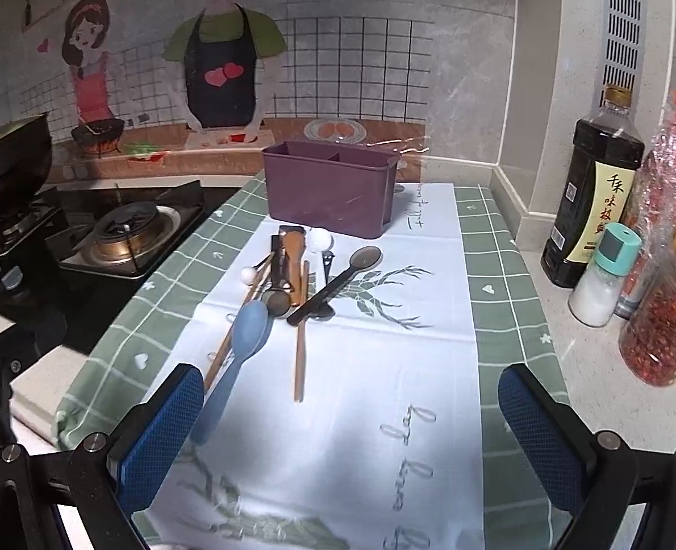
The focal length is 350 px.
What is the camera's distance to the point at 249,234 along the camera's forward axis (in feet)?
1.634

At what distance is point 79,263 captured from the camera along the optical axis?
16.96 inches

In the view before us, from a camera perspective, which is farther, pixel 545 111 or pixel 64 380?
pixel 545 111

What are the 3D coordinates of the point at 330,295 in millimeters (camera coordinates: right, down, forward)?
(-8, 23, 392)

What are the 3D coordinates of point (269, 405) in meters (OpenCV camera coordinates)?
(-0.058, 0.110, 0.277)

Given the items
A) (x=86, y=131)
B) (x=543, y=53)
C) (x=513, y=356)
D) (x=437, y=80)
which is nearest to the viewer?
(x=513, y=356)

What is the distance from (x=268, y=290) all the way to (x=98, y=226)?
0.335 meters

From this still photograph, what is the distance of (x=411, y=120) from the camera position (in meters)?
0.578

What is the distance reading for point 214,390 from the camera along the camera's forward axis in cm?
28.8

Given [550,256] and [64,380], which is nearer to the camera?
[64,380]

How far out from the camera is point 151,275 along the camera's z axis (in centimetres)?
42.4

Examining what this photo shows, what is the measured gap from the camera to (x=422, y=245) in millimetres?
471

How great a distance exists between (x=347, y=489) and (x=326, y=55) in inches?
24.58

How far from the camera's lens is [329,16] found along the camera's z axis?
48.3 centimetres

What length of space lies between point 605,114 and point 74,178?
1157 millimetres

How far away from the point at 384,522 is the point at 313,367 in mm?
155

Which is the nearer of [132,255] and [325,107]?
[132,255]

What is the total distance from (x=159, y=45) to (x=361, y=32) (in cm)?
41.9

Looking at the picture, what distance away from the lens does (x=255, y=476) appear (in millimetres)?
223

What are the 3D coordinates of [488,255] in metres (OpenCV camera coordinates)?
(0.203, -0.026, 0.440)

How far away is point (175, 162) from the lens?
69.2 cm

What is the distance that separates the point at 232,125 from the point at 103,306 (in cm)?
44.3

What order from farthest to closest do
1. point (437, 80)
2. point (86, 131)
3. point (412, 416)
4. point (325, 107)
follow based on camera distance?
1. point (86, 131)
2. point (325, 107)
3. point (437, 80)
4. point (412, 416)
